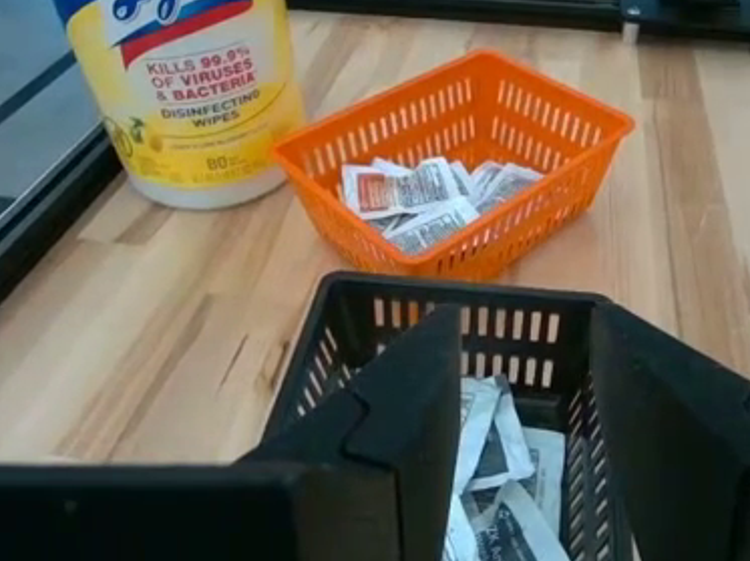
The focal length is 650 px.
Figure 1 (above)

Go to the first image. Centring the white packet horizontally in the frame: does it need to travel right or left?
Left

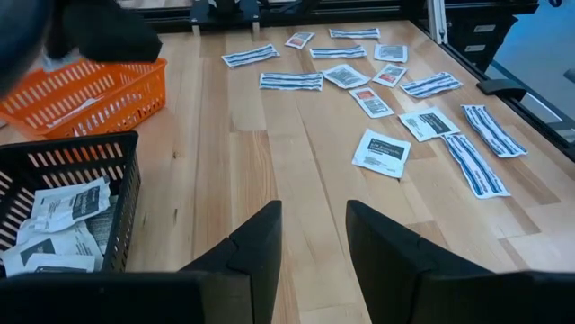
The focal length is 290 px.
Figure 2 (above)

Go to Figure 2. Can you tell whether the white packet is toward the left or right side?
Right

